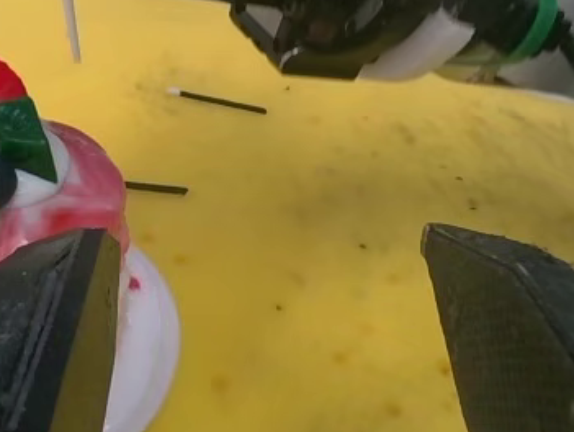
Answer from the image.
### For pixel (216, 310) and pixel (40, 282), which is farther from the camera? Answer in a sentence.
My answer is pixel (216, 310).

### Camera-to-pixel (344, 378) range, in cm? Round it. Answer in a sentence.
I'd estimate 22 centimetres.

### need distance pixel (40, 282) to pixel (344, 378)
[cm] Round it. Answer in a sentence.
My estimate is 16 centimetres.

### Which has the larger depth value, pixel (530, 211) or pixel (355, 2)? Tell me briefly.
Pixel (530, 211).

### I need the actual distance from pixel (527, 419) to pixel (530, 211), not the on-screen one. [cm] Round it. Tell me briefly.
approx 25 centimetres

### Please report how much more distance separates the camera from pixel (483, 159) than from pixel (527, 419). [cm] Round it. Tell me briefly.
by 27 centimetres

